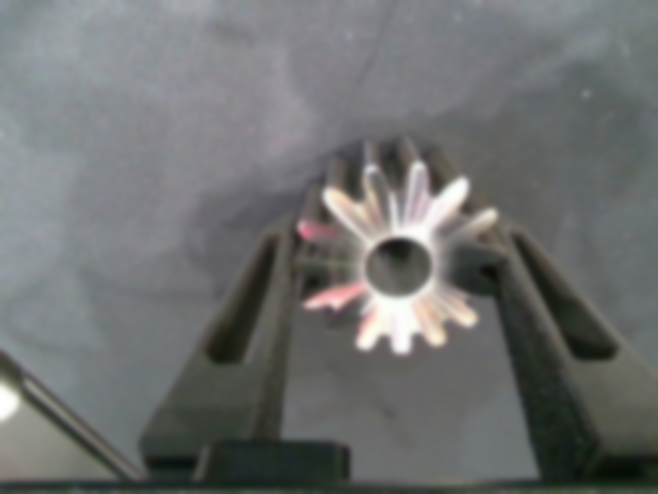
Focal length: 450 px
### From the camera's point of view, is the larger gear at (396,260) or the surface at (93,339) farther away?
the surface at (93,339)

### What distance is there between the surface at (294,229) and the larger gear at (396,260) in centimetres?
about 2.8 centimeters

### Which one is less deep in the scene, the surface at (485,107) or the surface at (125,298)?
the surface at (485,107)

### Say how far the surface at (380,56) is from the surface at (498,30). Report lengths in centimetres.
about 2.9 centimeters

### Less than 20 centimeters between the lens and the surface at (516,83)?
yes

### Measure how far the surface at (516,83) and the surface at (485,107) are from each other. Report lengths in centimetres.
about 0.9 centimeters

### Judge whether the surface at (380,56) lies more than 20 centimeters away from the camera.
no

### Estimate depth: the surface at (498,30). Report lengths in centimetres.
about 10.6 centimeters

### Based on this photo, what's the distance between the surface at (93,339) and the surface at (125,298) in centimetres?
about 2.6 centimeters

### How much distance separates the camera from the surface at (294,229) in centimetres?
about 11.8 centimeters

